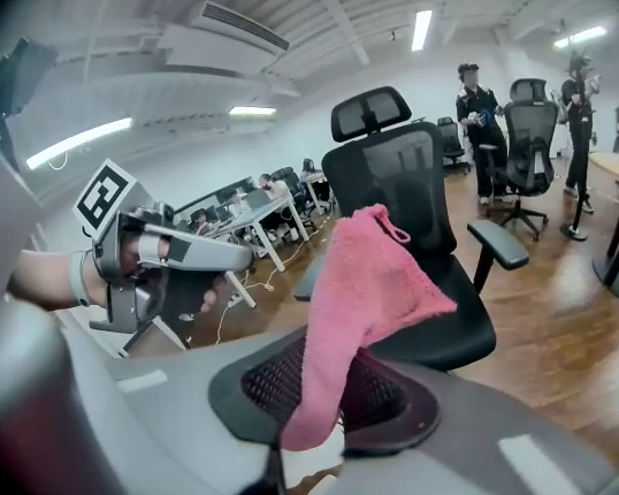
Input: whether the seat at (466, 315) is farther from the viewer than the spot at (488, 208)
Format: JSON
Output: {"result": false}
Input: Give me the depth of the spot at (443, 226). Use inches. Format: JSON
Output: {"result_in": 20.6}
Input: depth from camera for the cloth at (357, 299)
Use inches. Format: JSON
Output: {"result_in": 3.3}
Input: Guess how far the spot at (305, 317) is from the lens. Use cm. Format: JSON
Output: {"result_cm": 130.0}
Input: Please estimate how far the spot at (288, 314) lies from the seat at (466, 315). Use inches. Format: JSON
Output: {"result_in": 49.9}
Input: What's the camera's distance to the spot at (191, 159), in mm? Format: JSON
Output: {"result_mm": 2757}
